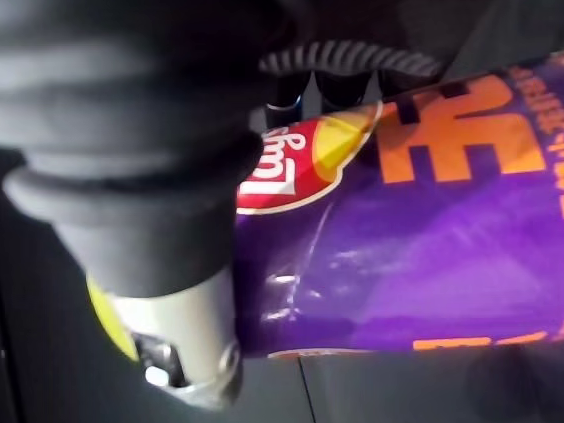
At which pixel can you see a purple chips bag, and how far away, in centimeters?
(453, 226), 7.1 centimeters

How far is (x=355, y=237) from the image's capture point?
0.251 ft

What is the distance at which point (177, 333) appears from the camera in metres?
0.069

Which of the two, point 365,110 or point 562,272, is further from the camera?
point 365,110

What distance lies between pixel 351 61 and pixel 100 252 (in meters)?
0.073

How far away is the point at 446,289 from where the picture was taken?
0.071 metres

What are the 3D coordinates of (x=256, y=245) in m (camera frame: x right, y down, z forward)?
(-0.007, 0.009, 0.083)

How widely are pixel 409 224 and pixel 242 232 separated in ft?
0.144

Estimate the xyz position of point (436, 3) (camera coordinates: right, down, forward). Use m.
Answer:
(0.033, -0.044, 0.065)

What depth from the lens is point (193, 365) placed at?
74 millimetres

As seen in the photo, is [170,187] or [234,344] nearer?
[170,187]

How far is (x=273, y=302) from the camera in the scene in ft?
0.263

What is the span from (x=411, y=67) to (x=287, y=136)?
0.131 ft

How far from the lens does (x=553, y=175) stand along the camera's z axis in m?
0.067

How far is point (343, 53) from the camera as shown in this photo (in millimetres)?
76

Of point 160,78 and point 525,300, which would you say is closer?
point 160,78

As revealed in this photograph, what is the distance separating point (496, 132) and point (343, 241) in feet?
0.151

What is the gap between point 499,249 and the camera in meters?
0.068
